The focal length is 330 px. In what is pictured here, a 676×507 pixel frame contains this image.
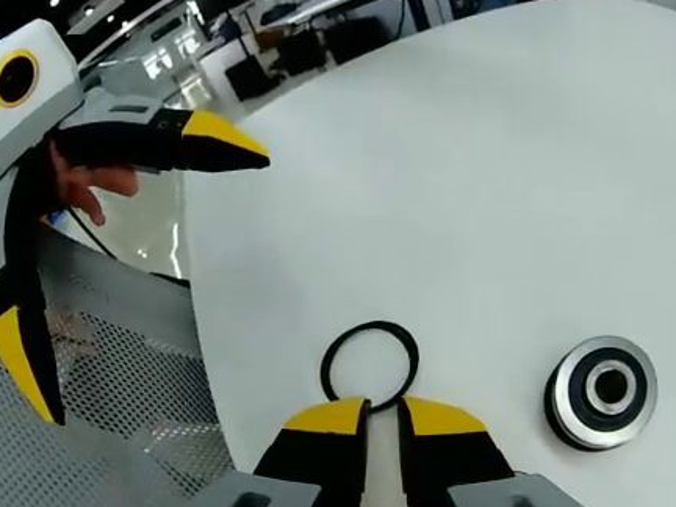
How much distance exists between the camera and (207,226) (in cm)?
27.7

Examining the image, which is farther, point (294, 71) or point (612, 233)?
point (294, 71)

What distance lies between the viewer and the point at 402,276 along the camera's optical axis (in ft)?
0.543

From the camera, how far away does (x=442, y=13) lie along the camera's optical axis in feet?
5.007

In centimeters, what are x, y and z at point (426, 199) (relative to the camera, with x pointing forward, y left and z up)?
(19.5, -5.4, 3.3)

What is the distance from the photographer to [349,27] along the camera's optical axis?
2077 mm

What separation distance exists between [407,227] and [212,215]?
0.612 ft

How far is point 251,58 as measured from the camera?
10.380 feet

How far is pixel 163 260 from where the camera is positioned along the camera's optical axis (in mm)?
1941

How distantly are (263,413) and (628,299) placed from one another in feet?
0.584

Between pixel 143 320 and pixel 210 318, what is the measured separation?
2.25 inches

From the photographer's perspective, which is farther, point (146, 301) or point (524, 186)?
point (146, 301)

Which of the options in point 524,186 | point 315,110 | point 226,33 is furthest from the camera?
point 226,33

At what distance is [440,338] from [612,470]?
95mm

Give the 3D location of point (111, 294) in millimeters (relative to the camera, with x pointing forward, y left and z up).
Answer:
(195, 163, -31)

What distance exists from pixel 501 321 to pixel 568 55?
1.161 ft

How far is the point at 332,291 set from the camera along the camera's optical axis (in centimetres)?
17.7

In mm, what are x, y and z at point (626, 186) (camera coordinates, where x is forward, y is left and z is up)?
(138, -169, 38)

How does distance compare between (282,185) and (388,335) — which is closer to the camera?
(388,335)

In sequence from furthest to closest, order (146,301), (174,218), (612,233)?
(174,218), (146,301), (612,233)

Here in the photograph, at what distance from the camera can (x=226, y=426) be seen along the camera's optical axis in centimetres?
14.6

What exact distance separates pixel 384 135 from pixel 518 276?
0.569ft

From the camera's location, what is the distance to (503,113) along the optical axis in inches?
8.91
